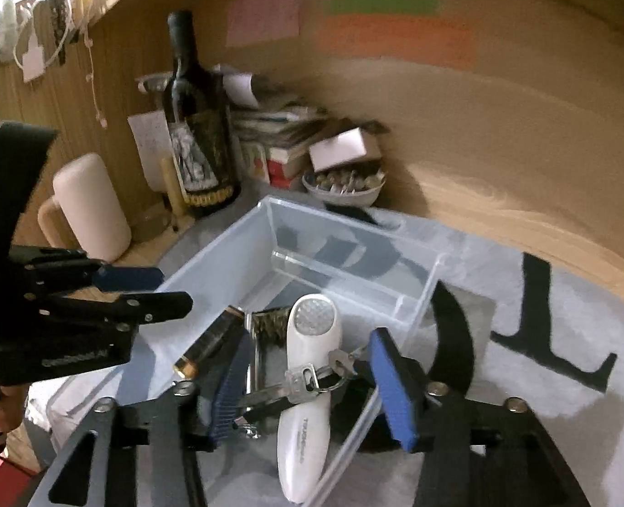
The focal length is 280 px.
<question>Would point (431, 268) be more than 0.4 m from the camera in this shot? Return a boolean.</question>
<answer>False</answer>
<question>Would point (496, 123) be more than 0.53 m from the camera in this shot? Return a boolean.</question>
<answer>False</answer>
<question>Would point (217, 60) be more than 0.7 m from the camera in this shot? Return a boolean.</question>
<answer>False</answer>
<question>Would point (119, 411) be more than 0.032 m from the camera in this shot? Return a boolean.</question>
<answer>True</answer>
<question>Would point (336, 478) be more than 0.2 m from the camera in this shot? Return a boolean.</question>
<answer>False</answer>
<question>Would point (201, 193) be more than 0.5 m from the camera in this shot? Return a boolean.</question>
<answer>False</answer>
